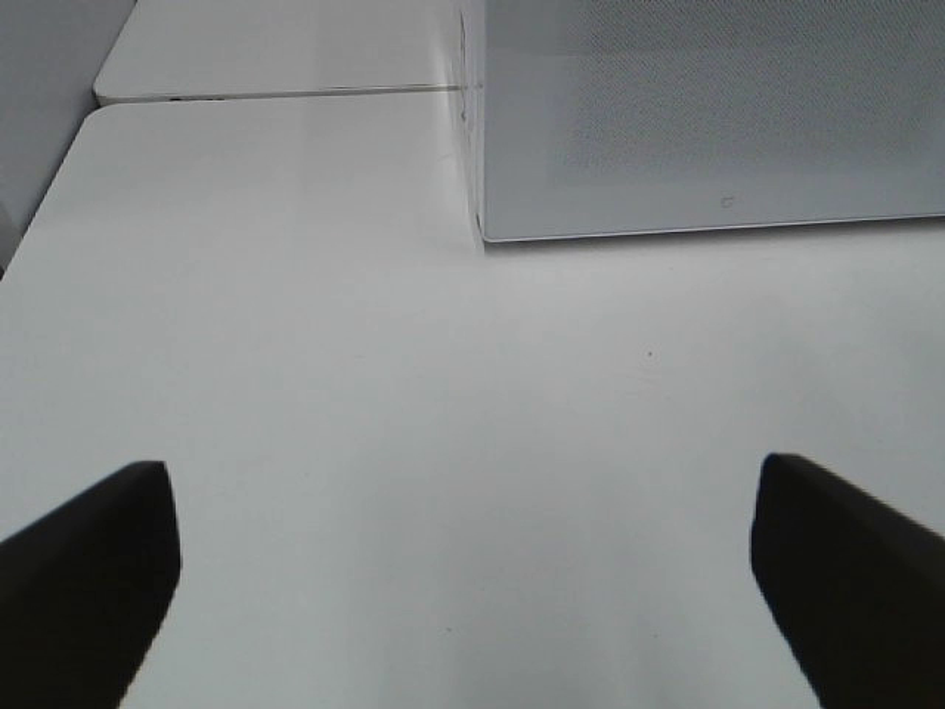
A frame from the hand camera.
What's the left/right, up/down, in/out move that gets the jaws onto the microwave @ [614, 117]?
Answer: Right: 3.7 inches, up: 1.2 inches and forward: 14.3 inches.
